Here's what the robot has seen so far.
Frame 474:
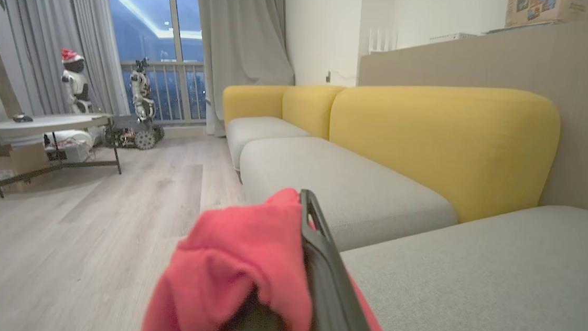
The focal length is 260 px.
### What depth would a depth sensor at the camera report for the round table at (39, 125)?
5.3ft

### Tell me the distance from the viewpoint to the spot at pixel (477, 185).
2.6ft

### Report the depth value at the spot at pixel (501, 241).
1.9ft

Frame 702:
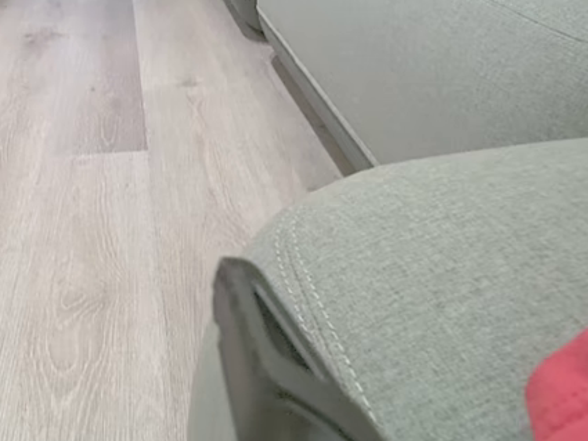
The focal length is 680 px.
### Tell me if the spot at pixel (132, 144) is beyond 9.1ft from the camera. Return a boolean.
false

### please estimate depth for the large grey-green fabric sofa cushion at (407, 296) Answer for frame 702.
0.9ft

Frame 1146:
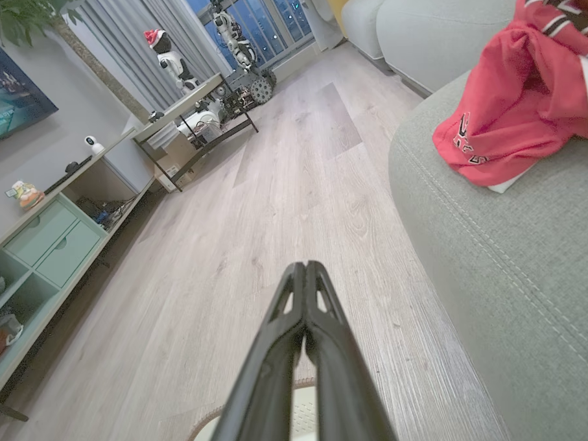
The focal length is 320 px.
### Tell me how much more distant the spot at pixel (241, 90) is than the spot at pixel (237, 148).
2.8ft

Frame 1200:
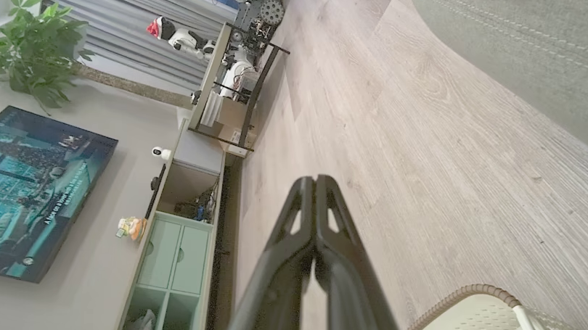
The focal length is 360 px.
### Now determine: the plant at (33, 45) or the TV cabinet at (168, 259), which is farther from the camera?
the plant

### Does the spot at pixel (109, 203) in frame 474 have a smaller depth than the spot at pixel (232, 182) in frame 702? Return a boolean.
false

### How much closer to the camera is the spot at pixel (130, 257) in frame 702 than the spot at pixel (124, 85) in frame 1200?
6.4ft

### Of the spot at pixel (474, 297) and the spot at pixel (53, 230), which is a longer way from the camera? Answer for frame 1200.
the spot at pixel (53, 230)

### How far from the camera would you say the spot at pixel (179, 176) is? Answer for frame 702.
3.5ft

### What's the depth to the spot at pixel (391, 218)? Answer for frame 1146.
2.8ft

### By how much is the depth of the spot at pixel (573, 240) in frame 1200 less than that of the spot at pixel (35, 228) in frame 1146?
3.3ft

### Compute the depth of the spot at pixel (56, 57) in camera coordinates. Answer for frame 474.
8.6ft

